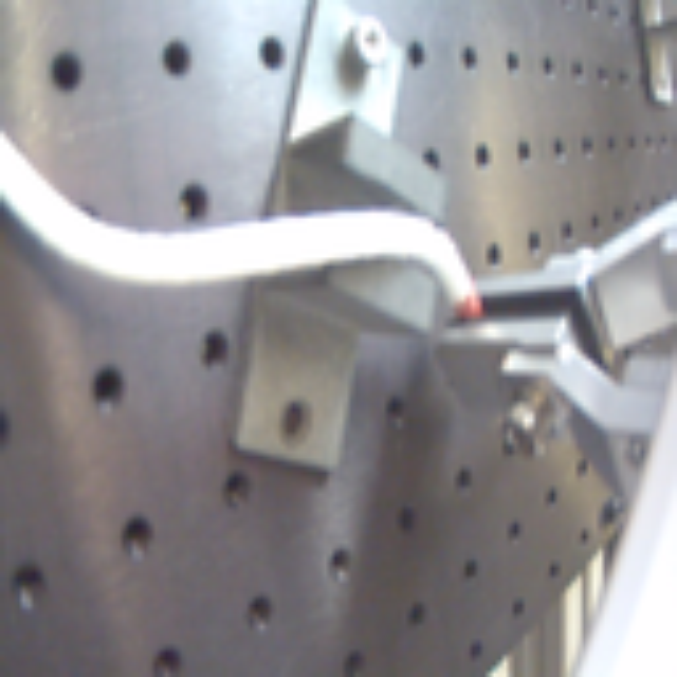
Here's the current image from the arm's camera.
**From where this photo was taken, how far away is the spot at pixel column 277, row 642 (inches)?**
5.2in

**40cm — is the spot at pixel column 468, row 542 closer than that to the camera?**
yes

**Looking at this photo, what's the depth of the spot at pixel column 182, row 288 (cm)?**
11.6cm

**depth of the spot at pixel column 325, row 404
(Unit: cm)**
13.5cm

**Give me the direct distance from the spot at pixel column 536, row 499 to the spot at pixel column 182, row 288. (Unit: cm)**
14.7cm

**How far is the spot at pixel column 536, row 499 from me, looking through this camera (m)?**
0.199m

